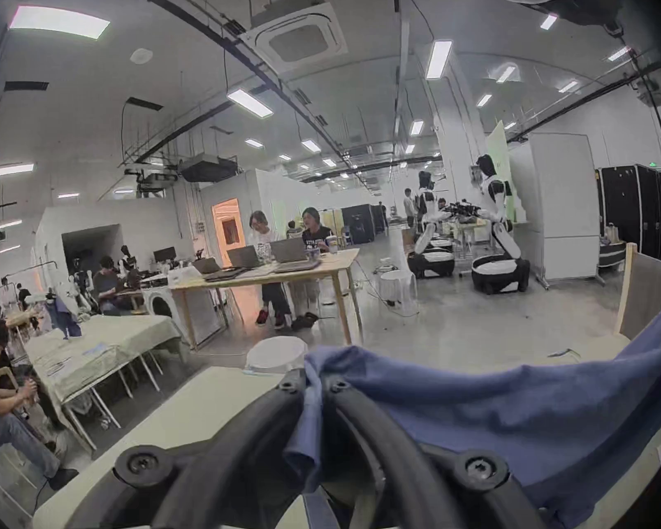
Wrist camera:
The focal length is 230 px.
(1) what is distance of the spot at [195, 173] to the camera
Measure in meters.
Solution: 5.49 m
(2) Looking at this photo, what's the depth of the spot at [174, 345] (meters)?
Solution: 1.56 m
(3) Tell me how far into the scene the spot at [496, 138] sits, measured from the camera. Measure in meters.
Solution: 2.56 m
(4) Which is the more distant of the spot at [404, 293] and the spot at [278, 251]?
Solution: The spot at [404, 293]
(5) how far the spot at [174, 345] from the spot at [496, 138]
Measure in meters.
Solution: 4.60 m
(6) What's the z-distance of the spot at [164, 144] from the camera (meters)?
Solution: 3.86 m
